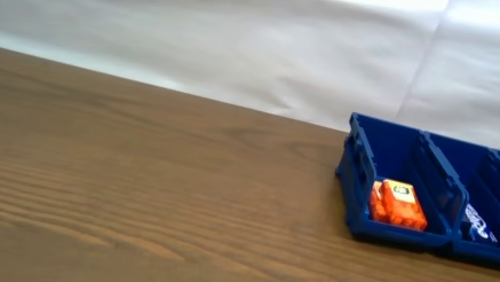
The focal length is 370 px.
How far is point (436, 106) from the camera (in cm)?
57.8
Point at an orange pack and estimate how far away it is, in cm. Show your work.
Position in the image: (404, 211)
Endpoints: (390, 180), (409, 227)
Apparent size = sqrt((409 - 390)^2 + (227 - 180)^2) = 51 px
Actual size ≈ 5.4 cm
Depth = focal length * actual size / apparent size = 370 * 5.4 / 51 = 39.2 cm
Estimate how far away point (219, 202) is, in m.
0.388
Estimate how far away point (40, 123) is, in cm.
42.5
